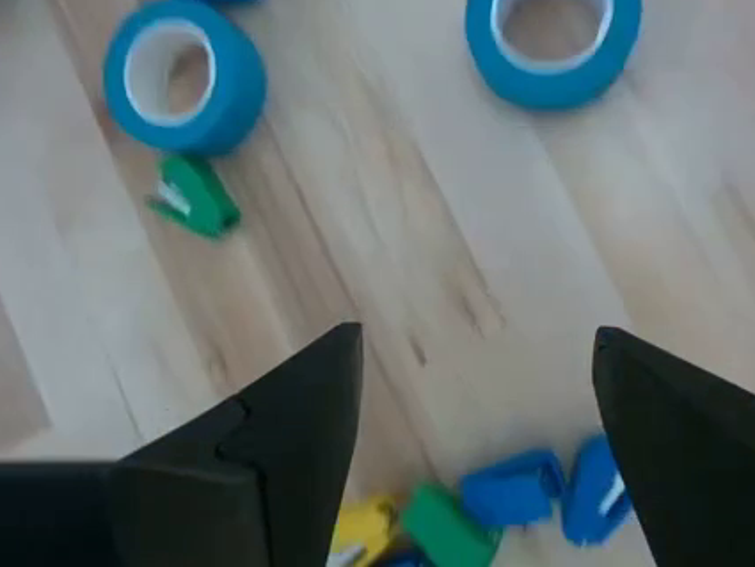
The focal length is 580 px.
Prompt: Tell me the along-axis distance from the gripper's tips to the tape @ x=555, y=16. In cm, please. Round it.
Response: About 15 centimetres

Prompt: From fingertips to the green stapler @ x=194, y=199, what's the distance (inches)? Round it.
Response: About 7 inches

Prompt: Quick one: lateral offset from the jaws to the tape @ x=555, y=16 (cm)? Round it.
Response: Right: 4 centimetres

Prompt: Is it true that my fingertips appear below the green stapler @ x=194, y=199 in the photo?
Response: Yes

